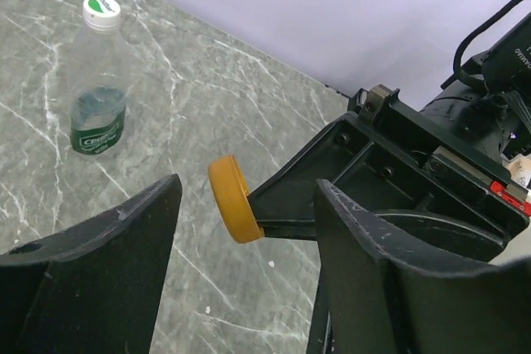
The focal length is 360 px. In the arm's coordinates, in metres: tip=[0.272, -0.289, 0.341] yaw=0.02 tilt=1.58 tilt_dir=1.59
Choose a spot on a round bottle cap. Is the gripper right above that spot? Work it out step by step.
Round bottle cap: at (100, 9)
Where the gripper would land: (148, 341)
Error right in the image ≈ -0.115 m
Error up in the image ≈ 0.212 m
Image right, in the arm's axes = (cos(yaw), sin(yaw)) = (cos(0.02), sin(0.02)) = (1.000, 0.020)
Image up, in the arm's axes = (-sin(yaw), cos(yaw)) = (-0.020, 1.000)
Move = error right × image right + error up × image up = -0.115 × (1.000, 0.020) + 0.212 × (-0.020, 1.000) = (-0.119, 0.210) m
New position = tip + move = (0.272, -0.289) + (-0.119, 0.210) = (0.153, -0.079) m
Distance to move = √((-0.119)² + 0.210²) = 0.241 m
Lined up (within 0.02 m)? 0.241 ≥ 0.02, so no
